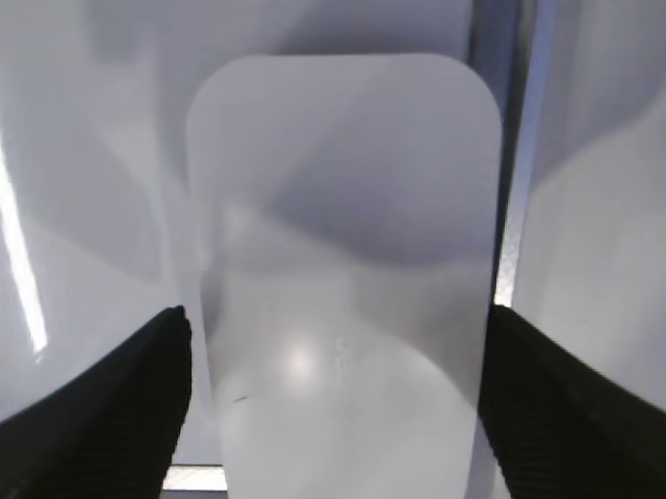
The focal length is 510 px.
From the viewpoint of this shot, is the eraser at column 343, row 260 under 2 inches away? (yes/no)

No.

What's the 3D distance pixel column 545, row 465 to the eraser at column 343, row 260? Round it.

2 inches.

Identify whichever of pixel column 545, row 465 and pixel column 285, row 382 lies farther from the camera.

Pixel column 285, row 382.

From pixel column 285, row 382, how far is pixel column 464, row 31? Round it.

4 inches.

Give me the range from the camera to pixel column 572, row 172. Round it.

6 inches.

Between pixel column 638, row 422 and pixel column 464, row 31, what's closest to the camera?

Pixel column 638, row 422.

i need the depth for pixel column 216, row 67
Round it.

5 inches.

